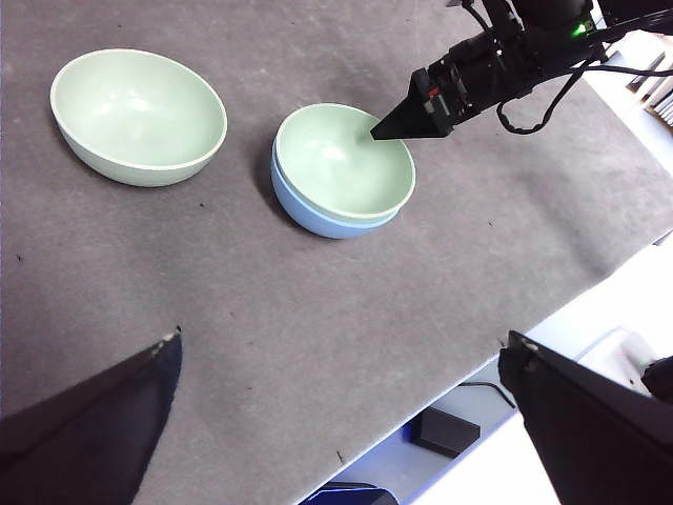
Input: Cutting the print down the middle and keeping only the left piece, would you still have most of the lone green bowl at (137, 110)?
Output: yes
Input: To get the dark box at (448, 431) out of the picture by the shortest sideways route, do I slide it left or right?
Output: right
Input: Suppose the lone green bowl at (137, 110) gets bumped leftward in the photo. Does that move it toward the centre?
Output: no
